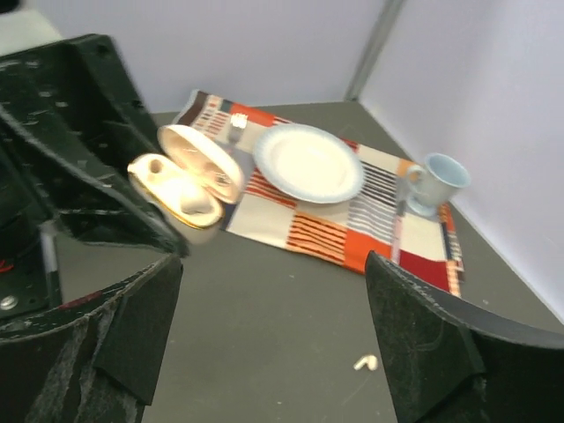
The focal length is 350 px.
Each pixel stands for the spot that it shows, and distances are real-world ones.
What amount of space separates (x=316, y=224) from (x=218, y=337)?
0.798ft

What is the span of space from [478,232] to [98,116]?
2.306 feet

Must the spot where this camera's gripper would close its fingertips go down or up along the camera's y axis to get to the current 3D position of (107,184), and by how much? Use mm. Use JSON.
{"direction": "up", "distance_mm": 35}

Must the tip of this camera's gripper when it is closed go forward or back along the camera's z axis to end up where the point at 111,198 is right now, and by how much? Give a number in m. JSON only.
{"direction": "forward", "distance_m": 0.030}

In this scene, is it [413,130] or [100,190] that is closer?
[100,190]

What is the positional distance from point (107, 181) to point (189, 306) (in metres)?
0.297

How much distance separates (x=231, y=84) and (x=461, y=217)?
1.835ft

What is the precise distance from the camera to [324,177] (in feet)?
2.086

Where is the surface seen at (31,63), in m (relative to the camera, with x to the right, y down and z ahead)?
(-0.126, -0.076, 0.171)

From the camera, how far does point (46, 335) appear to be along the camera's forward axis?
0.067 meters

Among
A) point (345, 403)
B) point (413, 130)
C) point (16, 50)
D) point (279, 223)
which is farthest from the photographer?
point (413, 130)

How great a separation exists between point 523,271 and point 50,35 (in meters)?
0.764

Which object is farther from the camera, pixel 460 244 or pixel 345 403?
pixel 460 244

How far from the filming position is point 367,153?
0.729m

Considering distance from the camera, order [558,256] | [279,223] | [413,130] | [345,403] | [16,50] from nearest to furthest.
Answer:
[16,50]
[345,403]
[279,223]
[558,256]
[413,130]

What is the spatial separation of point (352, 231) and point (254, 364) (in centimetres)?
27.5

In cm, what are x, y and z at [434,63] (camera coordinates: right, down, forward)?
(32.3, -31.9, 72.6)

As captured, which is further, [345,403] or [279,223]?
[279,223]

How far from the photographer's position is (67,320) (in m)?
0.078

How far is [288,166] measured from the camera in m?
0.633

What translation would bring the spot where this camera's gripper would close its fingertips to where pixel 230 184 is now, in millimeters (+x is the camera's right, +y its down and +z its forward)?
(-22, -35, 25)

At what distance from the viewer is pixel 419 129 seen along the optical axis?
0.790m

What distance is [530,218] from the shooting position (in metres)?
0.623

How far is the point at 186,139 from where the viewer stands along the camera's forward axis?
173 millimetres

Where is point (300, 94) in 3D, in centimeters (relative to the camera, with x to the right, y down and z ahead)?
(4.8, -30.0, 86.3)

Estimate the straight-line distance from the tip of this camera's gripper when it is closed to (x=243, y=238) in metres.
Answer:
0.380

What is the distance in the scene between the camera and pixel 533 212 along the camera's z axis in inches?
24.23
